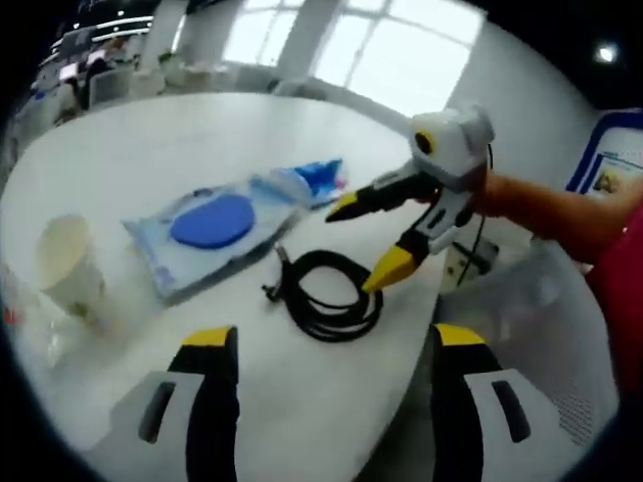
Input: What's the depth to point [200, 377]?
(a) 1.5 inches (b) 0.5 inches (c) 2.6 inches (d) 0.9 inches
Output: c
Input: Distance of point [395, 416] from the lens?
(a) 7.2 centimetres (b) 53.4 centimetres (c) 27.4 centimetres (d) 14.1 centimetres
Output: d
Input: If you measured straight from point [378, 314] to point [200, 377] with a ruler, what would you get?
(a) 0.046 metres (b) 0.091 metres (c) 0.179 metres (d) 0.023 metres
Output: c
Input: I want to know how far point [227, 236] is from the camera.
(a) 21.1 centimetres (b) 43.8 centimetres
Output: a
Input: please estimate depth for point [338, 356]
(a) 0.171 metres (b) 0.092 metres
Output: a
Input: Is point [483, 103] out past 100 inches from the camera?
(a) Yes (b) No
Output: b
